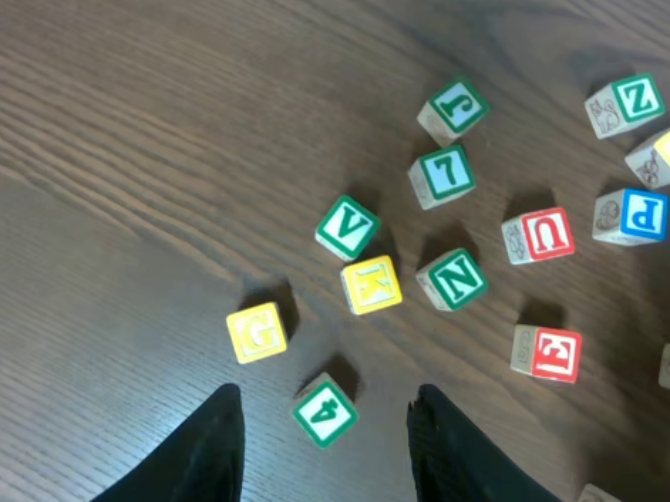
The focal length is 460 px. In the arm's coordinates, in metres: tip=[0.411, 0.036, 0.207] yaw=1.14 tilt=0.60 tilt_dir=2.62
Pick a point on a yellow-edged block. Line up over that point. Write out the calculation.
Yellow-edged block: pixel (255, 324)
Spot straight below the gripper: (301, 343)
Error right in the picture ≈ -0.029 m
Error up in the picture ≈ 0.013 m
Picture right, in the arm's axes = (cos(yaw), sin(yaw)) = (cos(1.14), sin(1.14)) = (0.418, 0.909)
Picture up, in the arm's axes = (-sin(yaw), cos(yaw)) = (-0.909, 0.418)
Move = error right × picture right + error up × picture up = -0.029 × (0.418, 0.909) + 0.013 × (-0.909, 0.418) = (-0.024, -0.021) m
Target = tip + move = (0.411, 0.036) + (-0.024, -0.021) = (0.387, 0.015) m
Length of the move = √((-0.024)² + (-0.021)²) = 0.032 m
Already lined up (within 0.02 m)? 0.032 ≥ 0.02, so no
